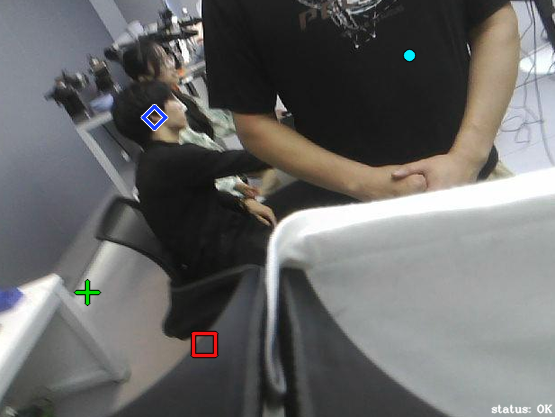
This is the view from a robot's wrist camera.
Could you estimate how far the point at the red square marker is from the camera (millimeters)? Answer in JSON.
{"estimate_mm": 82}
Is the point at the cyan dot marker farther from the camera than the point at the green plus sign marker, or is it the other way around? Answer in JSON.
{"estimate": "point at the green plus sign marker"}
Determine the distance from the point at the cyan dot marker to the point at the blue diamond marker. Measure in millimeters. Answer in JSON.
{"estimate_mm": 947}
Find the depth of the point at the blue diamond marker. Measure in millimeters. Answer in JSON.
{"estimate_mm": 1447}
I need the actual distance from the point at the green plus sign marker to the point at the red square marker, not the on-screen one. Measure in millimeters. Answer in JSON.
{"estimate_mm": 3373}
